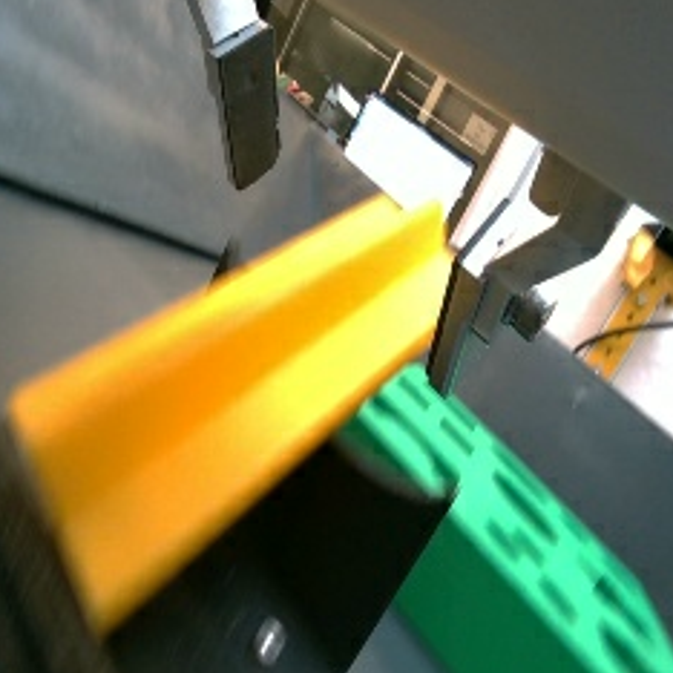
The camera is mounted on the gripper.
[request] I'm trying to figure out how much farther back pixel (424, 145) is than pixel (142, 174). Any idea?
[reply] Roughly 192.2 centimetres.
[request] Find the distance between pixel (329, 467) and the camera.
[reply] Roughly 16.6 centimetres.
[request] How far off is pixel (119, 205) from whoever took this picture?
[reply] Roughly 34.1 centimetres.
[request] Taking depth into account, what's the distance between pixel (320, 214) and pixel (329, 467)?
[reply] Roughly 53.2 centimetres.
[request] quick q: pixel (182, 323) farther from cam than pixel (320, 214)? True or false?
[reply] False.
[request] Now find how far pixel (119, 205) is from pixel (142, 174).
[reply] Roughly 3.7 centimetres.
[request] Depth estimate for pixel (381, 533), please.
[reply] Roughly 15.7 centimetres.
